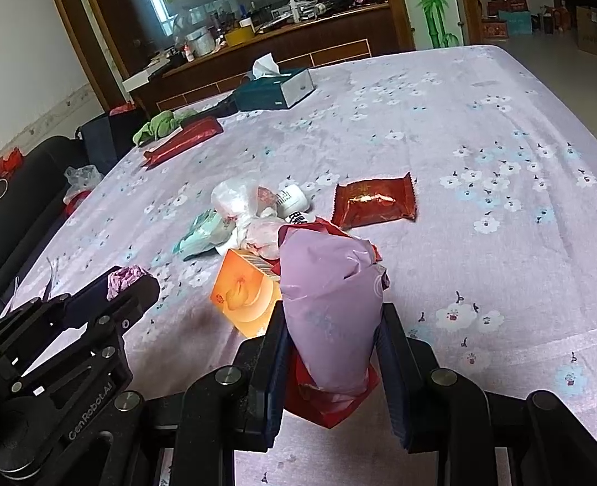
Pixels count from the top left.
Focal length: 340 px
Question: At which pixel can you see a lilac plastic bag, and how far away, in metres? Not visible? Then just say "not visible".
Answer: (330, 284), 0.106 m

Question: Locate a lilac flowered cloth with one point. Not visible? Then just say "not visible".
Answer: (532, 151)

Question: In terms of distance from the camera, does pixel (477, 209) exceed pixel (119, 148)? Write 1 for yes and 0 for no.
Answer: 0

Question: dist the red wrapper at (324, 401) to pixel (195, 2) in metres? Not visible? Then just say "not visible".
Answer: 1.564

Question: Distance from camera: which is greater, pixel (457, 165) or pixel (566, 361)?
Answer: pixel (457, 165)

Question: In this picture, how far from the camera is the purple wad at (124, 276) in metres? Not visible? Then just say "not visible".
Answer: 0.192

